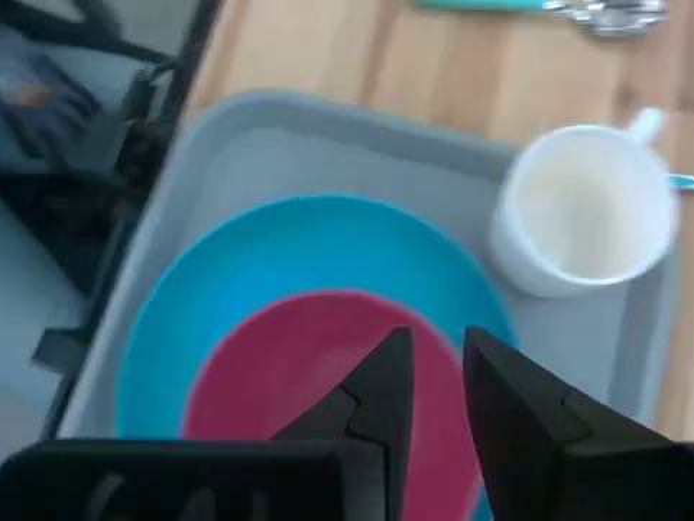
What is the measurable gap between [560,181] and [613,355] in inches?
4.81

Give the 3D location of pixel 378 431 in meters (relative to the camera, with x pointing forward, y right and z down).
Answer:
(0.061, 0.004, 0.022)

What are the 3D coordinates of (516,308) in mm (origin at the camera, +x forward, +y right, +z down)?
(311, 116, 33)

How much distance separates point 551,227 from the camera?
30.4 cm

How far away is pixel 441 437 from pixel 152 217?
0.24 m

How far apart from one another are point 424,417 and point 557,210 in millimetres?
158

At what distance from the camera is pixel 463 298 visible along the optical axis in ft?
0.98

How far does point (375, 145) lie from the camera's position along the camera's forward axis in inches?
13.56

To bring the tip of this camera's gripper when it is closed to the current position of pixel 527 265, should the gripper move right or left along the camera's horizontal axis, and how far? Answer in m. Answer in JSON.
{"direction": "right", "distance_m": 0.077}

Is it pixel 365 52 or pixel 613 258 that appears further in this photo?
pixel 365 52

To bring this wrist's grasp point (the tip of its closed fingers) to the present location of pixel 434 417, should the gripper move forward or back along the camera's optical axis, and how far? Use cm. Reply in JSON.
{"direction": "forward", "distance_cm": 15.1}

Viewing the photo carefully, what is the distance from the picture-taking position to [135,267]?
329mm

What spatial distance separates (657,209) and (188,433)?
0.27m

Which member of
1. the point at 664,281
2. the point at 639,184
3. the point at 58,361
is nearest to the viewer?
the point at 639,184

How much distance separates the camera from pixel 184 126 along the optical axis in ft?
1.23

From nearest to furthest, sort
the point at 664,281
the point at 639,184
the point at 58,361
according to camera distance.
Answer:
the point at 639,184 → the point at 664,281 → the point at 58,361

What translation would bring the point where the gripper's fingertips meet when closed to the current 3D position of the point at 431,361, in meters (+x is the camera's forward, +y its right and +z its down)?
(0.139, 0.024, 0.034)

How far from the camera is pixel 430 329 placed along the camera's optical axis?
0.24 metres

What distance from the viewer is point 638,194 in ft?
0.80

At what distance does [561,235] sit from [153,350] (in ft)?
0.91

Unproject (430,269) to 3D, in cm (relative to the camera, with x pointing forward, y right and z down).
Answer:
(30.9, 5.6, 0.6)

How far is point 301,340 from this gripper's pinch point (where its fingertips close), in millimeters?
177

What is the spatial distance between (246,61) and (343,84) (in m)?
0.08

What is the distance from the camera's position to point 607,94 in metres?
0.34

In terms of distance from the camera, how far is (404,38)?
367 mm

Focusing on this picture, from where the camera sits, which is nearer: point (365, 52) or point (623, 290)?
point (623, 290)

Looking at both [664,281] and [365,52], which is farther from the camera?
[365,52]
